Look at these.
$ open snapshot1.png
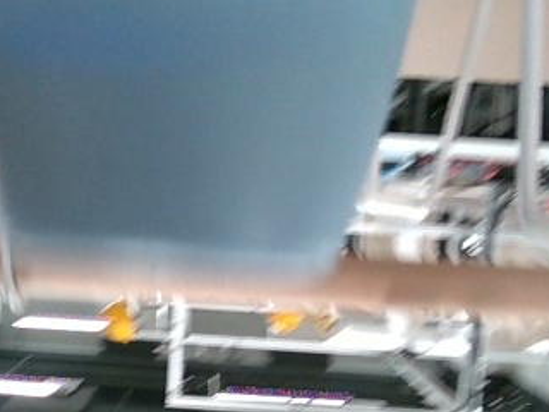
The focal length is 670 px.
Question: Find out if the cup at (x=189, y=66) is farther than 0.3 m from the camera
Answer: no

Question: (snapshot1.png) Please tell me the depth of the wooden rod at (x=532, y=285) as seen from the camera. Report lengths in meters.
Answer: 0.160 m

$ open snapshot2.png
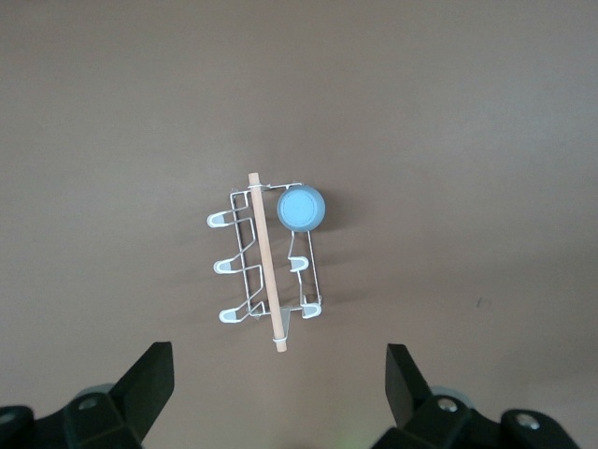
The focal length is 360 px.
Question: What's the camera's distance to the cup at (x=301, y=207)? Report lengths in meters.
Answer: 0.501 m

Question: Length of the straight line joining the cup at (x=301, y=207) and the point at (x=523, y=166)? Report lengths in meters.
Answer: 0.442 m

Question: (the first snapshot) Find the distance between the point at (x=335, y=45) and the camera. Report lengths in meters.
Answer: 0.146 m

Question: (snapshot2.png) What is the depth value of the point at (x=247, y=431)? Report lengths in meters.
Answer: 0.693 m

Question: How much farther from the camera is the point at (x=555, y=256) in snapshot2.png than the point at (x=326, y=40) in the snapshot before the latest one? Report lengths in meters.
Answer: 0.521 m

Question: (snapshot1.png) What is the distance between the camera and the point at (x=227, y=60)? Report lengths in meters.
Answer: 0.142 m

